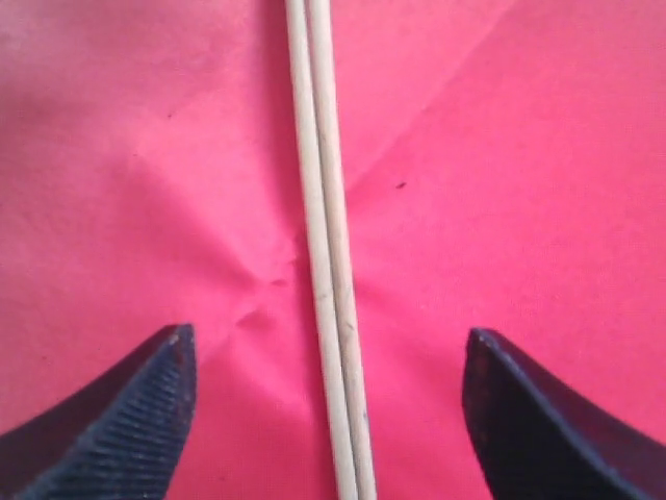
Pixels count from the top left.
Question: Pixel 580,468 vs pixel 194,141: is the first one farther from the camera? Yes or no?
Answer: no

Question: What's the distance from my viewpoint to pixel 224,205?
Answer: Roughly 6.4 in from the viewpoint.

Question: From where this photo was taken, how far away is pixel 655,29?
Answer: It's roughly 6.9 in from the lens.

